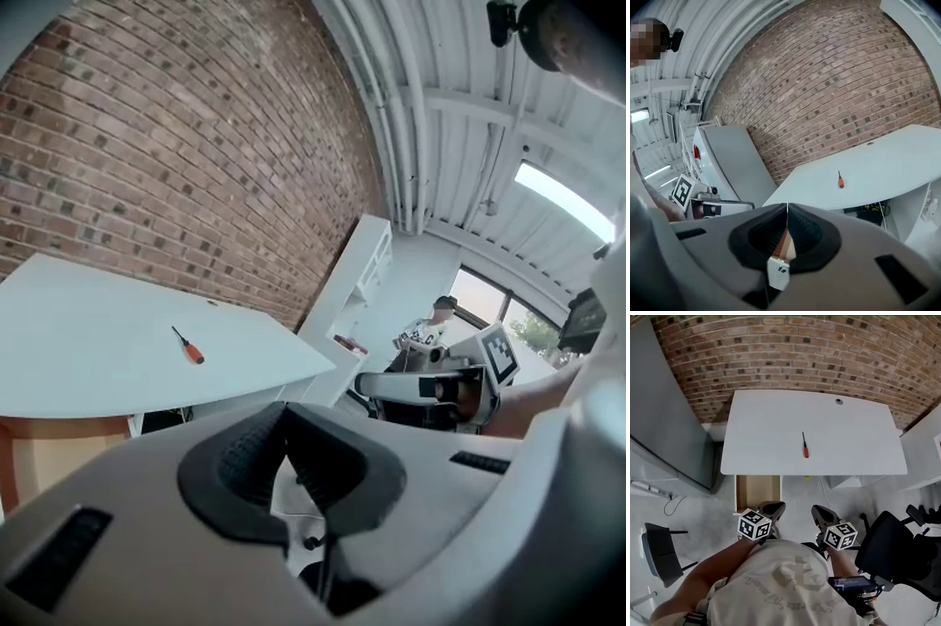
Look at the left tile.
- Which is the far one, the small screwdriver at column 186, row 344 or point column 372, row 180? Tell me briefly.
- That's point column 372, row 180.
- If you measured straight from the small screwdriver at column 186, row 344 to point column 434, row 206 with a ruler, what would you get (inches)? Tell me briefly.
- About 133.9 inches.
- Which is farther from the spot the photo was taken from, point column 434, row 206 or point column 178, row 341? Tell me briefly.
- My answer is point column 434, row 206.
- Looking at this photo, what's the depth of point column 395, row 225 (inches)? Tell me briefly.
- The depth is 112.5 inches.
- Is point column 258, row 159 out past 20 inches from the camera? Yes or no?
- Yes
